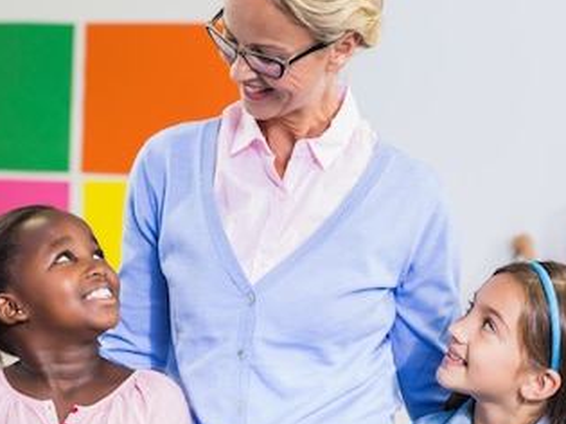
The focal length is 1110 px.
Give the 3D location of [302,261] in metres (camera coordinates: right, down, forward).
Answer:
(0.03, 0.06, 1.44)

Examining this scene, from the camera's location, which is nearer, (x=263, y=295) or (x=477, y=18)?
(x=263, y=295)

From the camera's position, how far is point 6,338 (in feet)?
5.11

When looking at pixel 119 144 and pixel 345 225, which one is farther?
pixel 119 144

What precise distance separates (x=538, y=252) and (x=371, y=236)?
7.91 feet

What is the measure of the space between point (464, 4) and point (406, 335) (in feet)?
7.96

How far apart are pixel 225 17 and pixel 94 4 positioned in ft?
8.72

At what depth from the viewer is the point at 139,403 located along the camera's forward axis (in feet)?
4.82

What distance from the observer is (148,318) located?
5.25ft

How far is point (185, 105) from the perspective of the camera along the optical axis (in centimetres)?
393

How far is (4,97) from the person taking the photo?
4.04m

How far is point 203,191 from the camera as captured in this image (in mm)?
1500

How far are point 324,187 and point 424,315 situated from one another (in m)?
0.23

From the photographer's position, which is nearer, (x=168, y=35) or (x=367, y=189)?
(x=367, y=189)

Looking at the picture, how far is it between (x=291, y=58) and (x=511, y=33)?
2.48 m

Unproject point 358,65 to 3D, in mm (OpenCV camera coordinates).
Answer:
(256, -498, 3820)

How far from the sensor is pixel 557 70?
3.76 m

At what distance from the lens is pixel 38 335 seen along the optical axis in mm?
1525

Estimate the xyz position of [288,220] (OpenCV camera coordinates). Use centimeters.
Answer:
(1, 1, 148)

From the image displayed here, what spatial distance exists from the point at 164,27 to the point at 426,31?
915mm

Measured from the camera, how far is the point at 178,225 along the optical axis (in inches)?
58.5
